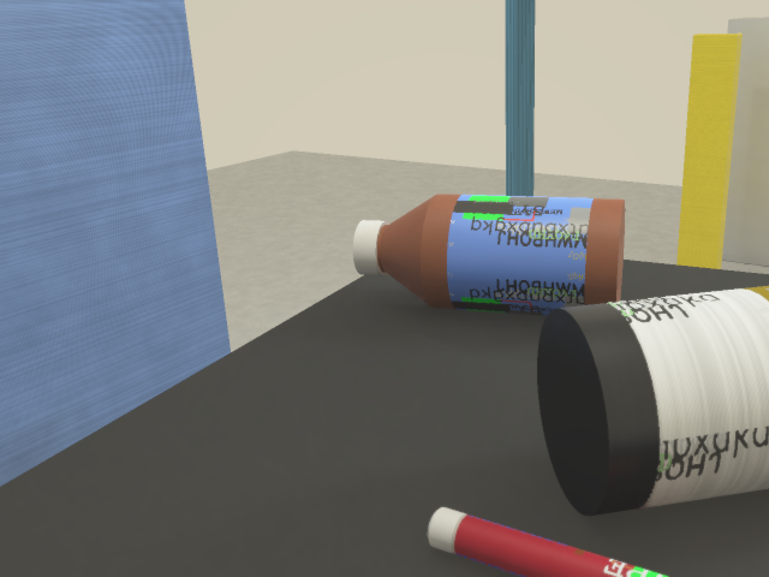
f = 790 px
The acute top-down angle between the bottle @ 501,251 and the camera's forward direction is 70 degrees.
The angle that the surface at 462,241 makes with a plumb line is 28 degrees.
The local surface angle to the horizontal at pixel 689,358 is 43 degrees.
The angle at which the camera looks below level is 19 degrees.
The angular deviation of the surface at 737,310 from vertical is 76 degrees.
